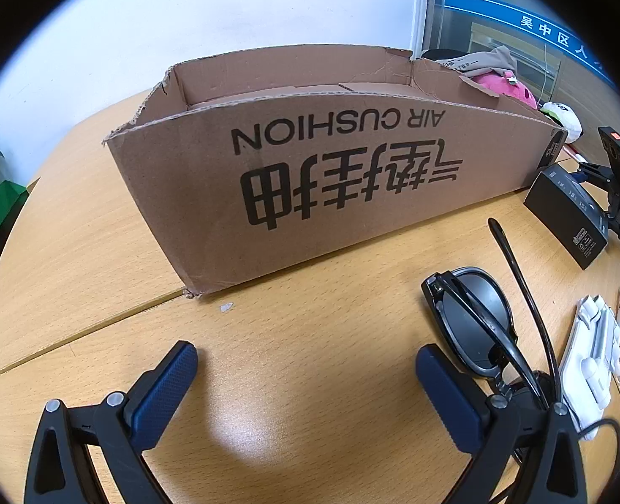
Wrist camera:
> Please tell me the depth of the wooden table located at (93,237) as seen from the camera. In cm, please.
15.1
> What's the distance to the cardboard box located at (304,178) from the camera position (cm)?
8.8
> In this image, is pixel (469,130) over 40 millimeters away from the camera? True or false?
True.
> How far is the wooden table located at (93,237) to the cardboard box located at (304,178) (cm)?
18.0
